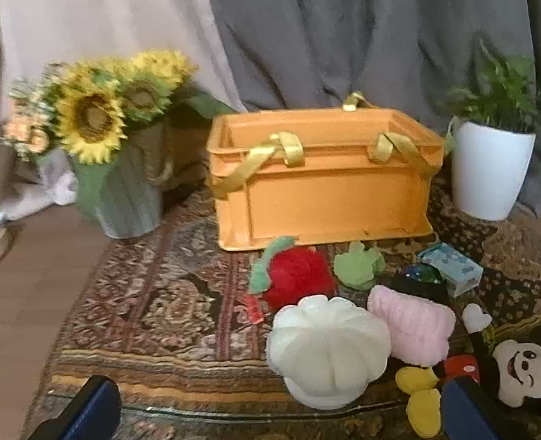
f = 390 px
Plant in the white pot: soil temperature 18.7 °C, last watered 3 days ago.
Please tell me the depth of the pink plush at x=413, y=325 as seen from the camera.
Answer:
About 0.292 m.
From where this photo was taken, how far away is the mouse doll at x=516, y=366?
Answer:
Around 0.252 m.
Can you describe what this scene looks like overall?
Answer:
An open orange crate with gold ribbons stands on a patterned rug, with a group of soft toys and small items in front of it. Sunflowers in a metal bucket are on the left and a leafy plant in a white pot is on the right. Curtains hang behind everything, and dark gripper fingertips show at the bottom edge.
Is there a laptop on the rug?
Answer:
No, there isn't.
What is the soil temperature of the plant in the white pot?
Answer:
The soil temperature is 18.7 °C.
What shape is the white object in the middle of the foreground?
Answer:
It is rounded and ridged, with scalloped lobes that make it look like a shell or a flower.
